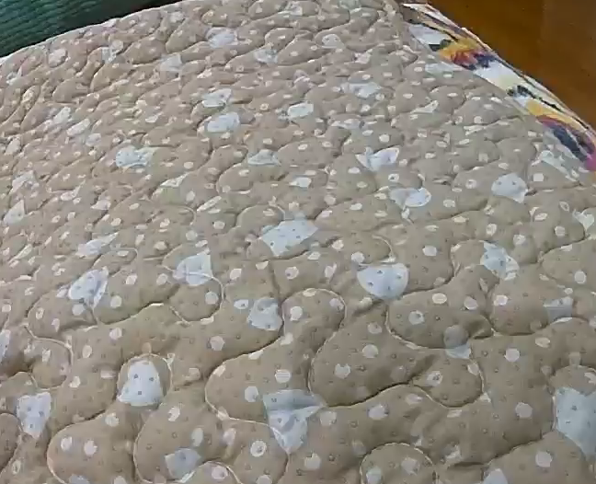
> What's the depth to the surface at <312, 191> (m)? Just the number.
0.175
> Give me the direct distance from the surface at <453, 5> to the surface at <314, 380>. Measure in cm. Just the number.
207.3
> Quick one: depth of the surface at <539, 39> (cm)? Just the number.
160.5
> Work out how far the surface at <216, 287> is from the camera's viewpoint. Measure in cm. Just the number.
15.0
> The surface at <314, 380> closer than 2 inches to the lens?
no
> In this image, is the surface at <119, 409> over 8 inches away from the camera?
no
